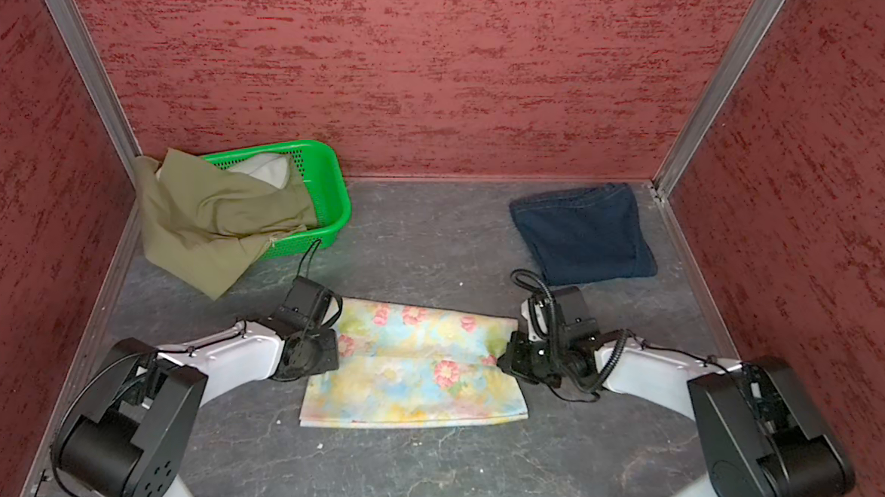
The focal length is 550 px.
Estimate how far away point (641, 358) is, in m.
0.612
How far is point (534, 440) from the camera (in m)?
0.875
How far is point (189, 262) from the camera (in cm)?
97.6
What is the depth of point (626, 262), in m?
1.066
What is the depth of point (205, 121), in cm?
114.8
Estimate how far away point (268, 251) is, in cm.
99.6
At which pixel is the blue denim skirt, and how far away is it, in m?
(574, 234), 1.124 m
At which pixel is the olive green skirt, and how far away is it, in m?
(206, 223), 1.141 m
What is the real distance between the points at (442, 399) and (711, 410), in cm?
47.9
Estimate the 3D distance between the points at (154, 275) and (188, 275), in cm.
13.2
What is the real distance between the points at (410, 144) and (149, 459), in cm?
87.0
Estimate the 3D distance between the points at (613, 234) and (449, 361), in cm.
45.2
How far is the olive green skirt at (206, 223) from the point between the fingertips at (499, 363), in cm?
65.2
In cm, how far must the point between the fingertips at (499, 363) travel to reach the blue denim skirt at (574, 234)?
34.1
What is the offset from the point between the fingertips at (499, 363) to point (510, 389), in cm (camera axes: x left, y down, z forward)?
-0.5, 2.9, -6.1
